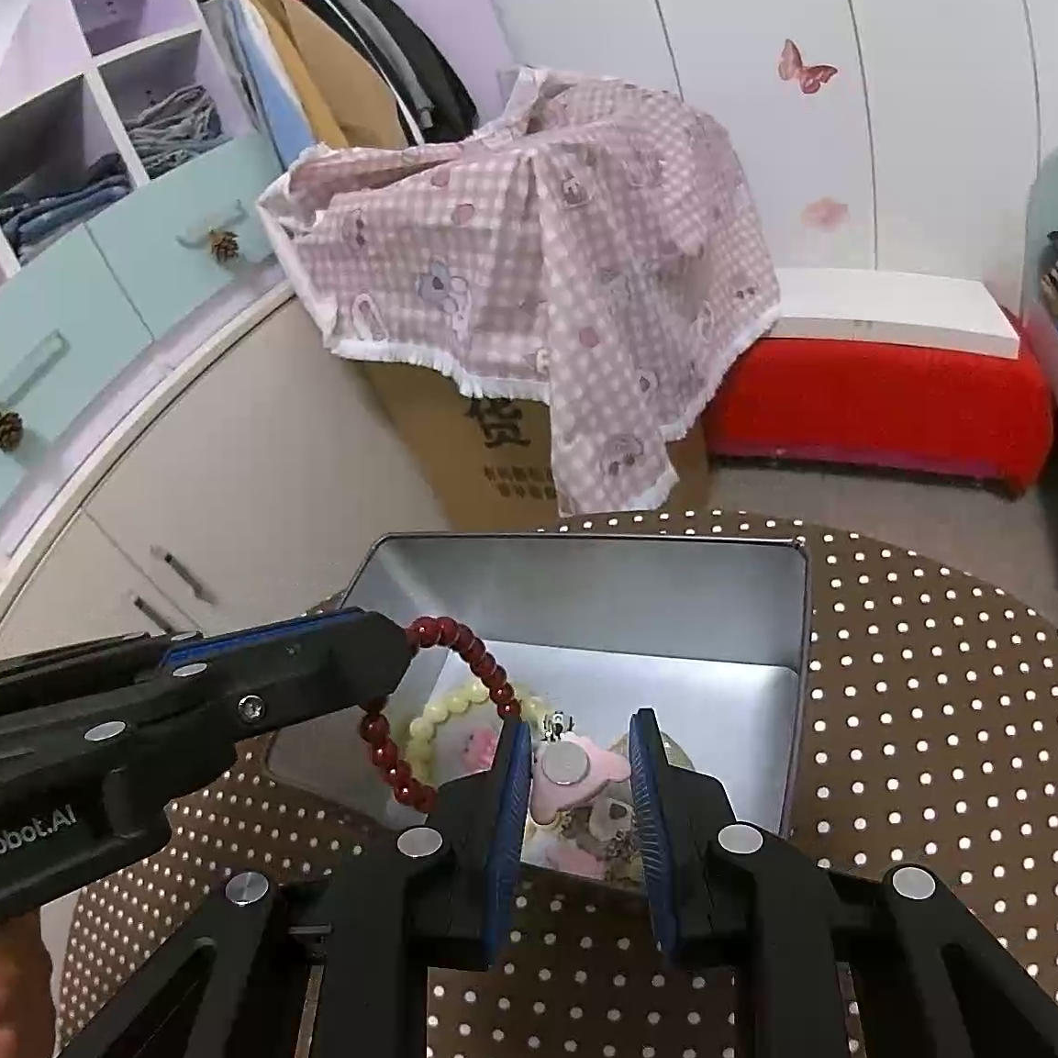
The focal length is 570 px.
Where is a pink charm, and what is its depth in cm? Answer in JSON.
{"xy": [572, 769], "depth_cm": 11.7}
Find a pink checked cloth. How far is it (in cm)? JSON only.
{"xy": [576, 256], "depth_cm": 55.4}
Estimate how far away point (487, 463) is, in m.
0.963
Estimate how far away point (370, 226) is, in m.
0.600
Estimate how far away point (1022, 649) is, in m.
0.163
